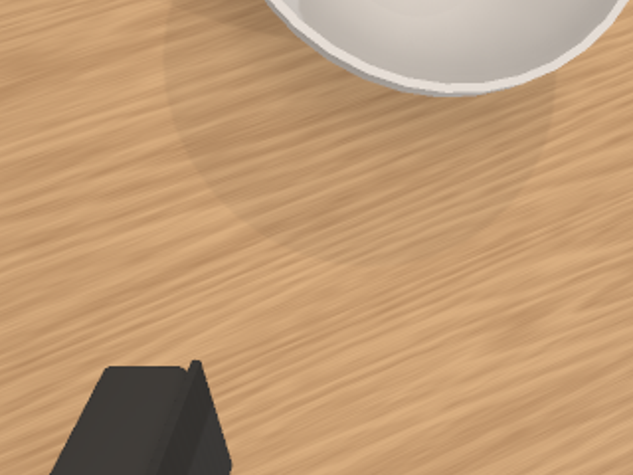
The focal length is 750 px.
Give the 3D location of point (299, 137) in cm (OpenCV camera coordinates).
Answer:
(-0.6, -4.0, 30.8)

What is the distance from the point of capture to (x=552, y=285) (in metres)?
0.310

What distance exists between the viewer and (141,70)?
12.04 inches

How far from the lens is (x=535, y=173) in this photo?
0.313 metres

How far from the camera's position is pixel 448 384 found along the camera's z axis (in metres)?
0.304

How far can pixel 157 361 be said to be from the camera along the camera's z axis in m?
0.298

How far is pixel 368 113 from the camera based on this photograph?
1.019 feet

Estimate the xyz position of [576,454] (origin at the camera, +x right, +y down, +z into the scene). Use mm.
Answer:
(111, 93, 305)

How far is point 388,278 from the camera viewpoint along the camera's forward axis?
0.306m

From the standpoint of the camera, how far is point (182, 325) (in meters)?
0.300

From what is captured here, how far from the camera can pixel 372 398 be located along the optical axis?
30.2cm
